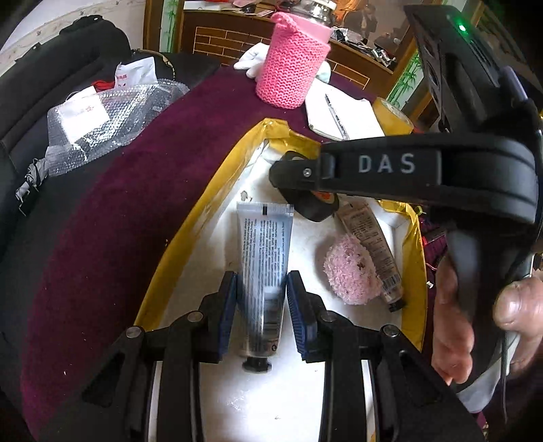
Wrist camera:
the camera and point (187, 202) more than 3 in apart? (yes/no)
yes
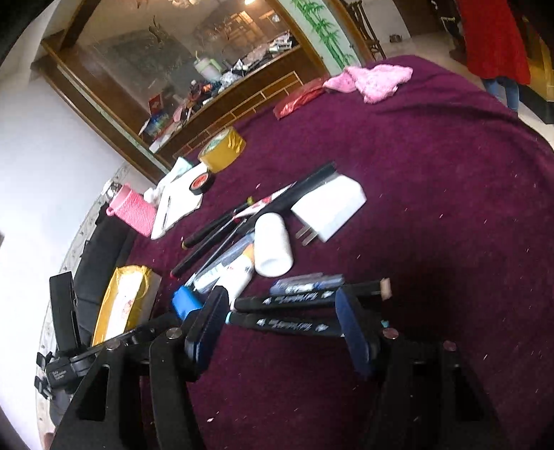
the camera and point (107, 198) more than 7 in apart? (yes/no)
yes
